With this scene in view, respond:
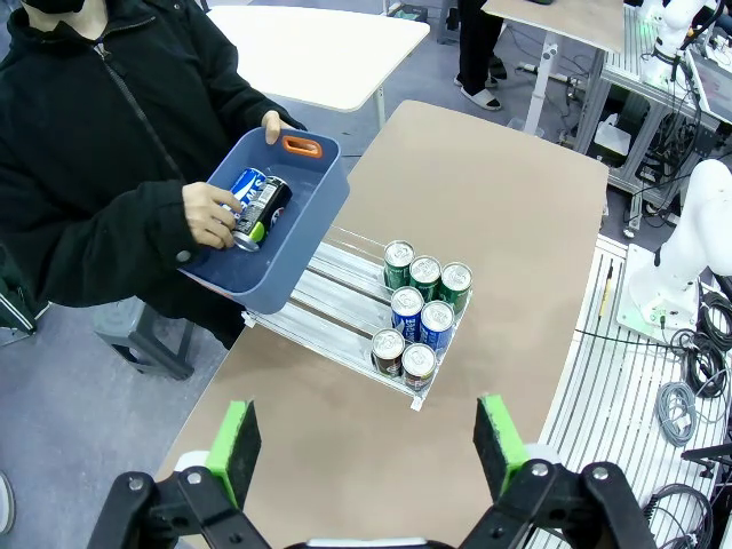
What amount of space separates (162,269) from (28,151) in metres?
0.28

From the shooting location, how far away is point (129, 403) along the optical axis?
1.62 metres

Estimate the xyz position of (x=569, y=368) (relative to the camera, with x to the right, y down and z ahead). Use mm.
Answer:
(451, 207, 831)

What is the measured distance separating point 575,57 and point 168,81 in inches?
125.79

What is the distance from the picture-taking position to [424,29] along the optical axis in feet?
4.32

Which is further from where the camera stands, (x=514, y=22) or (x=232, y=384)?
(x=514, y=22)

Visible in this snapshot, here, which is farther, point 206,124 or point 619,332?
point 619,332

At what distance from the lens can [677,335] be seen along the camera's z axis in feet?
2.66

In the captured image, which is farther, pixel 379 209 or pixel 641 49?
pixel 641 49

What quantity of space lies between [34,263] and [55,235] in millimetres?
54

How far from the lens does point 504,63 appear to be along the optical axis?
262.5cm

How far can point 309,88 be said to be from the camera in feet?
3.83

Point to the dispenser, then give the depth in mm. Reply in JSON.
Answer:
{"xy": [337, 293], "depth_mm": 809}

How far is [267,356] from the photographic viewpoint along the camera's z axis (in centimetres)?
76.3

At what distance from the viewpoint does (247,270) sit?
61.6 cm

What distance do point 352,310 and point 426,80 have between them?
2.29m

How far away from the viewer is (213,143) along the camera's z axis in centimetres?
69.0

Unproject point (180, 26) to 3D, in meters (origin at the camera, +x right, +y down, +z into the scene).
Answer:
(-0.335, -0.445, 0.583)
